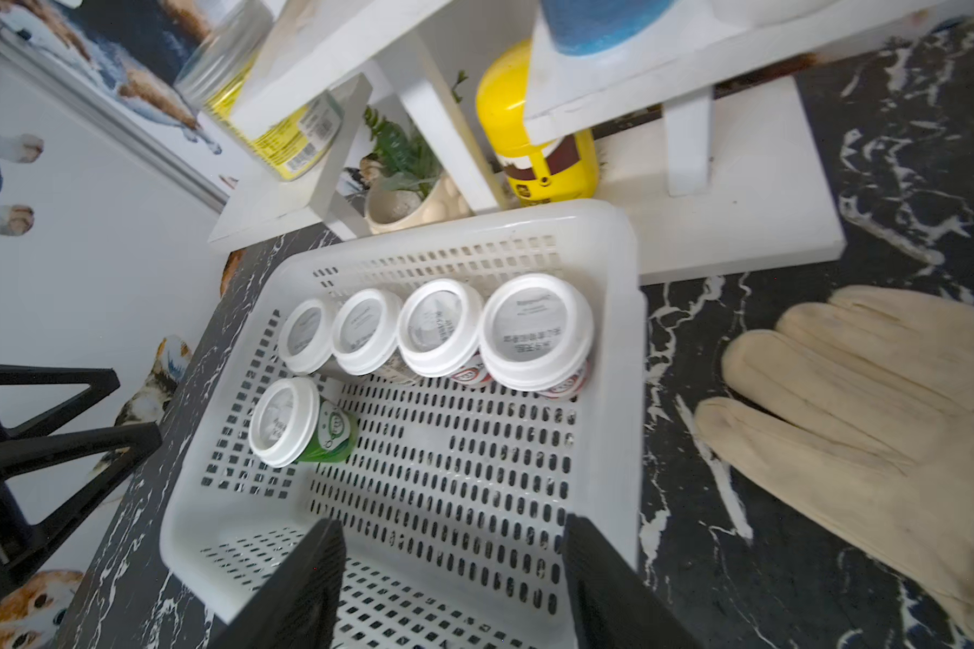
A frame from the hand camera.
If the cream glove at (871, 366) were exchanged with the yogurt at (535, 320), would the cream glove at (871, 366) have to travel leftward in the camera's view?
=> Yes.
From the camera's angle, does the yellow bottle at (550, 172) head right if it's pushed away from the cream glove at (871, 366)?
=> No.
